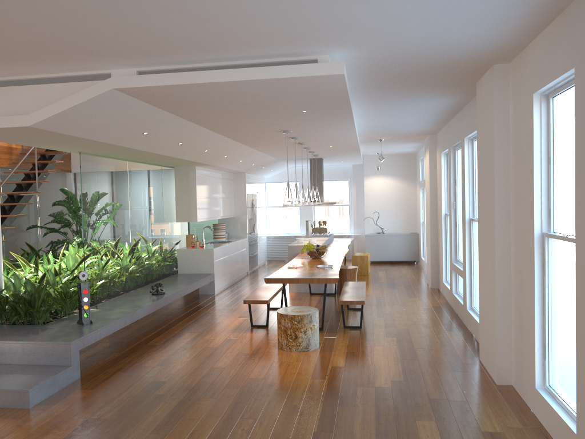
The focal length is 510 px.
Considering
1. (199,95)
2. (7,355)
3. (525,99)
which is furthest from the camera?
(7,355)

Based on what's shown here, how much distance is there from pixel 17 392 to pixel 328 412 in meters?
2.50

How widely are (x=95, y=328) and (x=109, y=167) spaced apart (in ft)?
8.06

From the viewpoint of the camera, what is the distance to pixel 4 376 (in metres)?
4.40

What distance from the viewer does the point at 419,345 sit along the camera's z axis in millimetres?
5536

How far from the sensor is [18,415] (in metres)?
3.94

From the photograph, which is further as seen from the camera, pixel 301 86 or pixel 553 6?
pixel 301 86

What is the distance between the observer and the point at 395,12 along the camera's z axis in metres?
2.99

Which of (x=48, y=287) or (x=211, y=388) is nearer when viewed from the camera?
(x=211, y=388)

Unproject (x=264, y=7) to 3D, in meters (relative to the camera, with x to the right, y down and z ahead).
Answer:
(-0.16, -1.19, 2.86)

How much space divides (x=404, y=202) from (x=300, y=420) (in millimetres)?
9711

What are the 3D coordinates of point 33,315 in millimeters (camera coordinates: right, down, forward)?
(-2726, 1009, 5342)

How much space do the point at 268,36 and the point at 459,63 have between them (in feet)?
5.65

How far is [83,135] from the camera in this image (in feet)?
15.7

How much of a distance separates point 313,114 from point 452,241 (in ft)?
10.6

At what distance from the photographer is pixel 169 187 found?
8.74m

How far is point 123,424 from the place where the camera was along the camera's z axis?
3.74 meters

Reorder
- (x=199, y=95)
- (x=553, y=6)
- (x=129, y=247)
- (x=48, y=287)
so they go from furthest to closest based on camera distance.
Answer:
1. (x=129, y=247)
2. (x=48, y=287)
3. (x=199, y=95)
4. (x=553, y=6)

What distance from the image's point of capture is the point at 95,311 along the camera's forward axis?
19.5 feet

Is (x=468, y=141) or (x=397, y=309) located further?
(x=397, y=309)

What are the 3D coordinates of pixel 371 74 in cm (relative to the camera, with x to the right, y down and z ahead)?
(69, -127, 446)

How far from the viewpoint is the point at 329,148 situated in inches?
353

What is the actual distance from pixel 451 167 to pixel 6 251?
713cm
